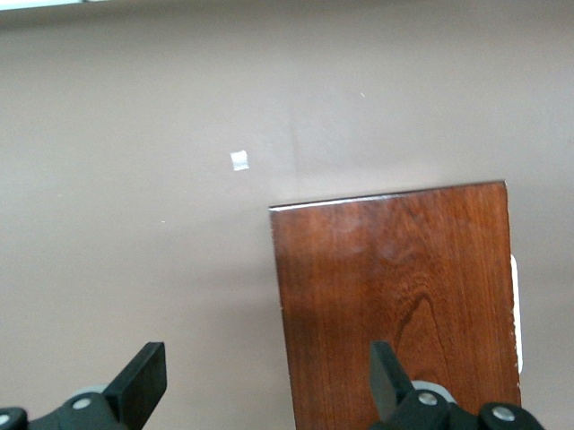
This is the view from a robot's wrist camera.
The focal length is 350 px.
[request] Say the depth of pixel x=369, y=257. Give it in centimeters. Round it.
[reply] 38 centimeters
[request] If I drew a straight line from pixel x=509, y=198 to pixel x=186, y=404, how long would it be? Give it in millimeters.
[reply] 658 millimeters
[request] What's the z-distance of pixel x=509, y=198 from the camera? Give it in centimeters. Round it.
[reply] 57 centimeters
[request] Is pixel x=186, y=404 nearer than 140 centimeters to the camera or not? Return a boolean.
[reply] True
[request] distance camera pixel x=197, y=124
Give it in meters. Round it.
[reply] 0.57 meters
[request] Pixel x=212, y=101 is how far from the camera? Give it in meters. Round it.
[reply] 0.57 meters
